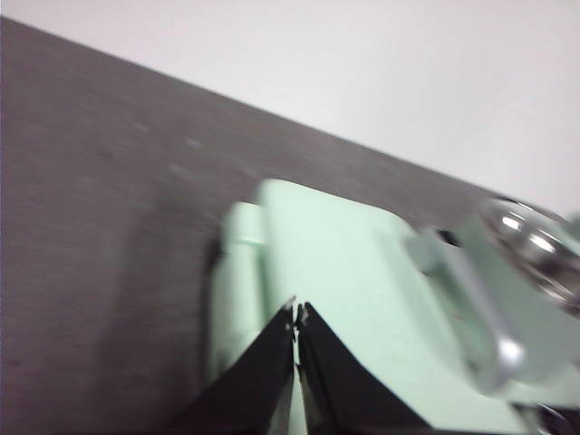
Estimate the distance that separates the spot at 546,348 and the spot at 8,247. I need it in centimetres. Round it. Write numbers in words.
Forty-two centimetres

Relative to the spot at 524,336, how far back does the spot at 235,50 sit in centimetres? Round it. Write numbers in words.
Thirty-two centimetres

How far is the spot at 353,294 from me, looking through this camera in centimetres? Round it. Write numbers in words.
Twenty-nine centimetres

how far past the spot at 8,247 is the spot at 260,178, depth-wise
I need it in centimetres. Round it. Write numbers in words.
Twenty-four centimetres

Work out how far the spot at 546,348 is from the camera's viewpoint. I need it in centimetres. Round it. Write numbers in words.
Thirty-three centimetres

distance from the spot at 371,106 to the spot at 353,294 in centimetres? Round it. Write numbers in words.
Fifty-four centimetres

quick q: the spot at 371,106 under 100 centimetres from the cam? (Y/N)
Y

